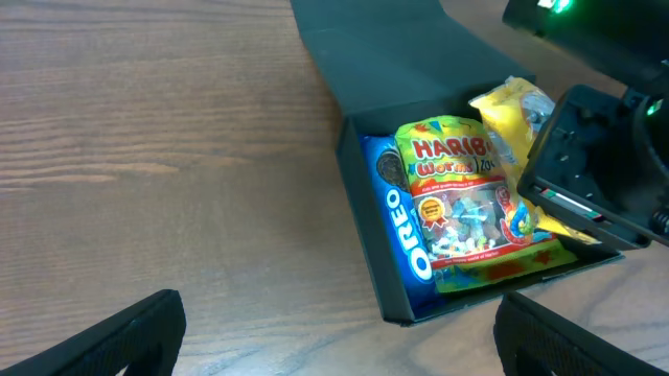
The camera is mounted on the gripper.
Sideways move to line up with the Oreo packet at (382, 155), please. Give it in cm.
right by 4.4 cm

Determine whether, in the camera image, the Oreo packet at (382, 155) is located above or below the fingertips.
above

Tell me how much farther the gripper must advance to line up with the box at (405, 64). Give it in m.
0.312 m

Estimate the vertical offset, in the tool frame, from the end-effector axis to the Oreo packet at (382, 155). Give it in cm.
down by 4.3 cm

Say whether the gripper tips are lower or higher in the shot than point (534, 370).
higher

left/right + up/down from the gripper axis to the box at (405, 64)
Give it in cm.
right by 7.3 cm / up by 3.2 cm

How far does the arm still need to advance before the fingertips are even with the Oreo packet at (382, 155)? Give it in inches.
9.4 in

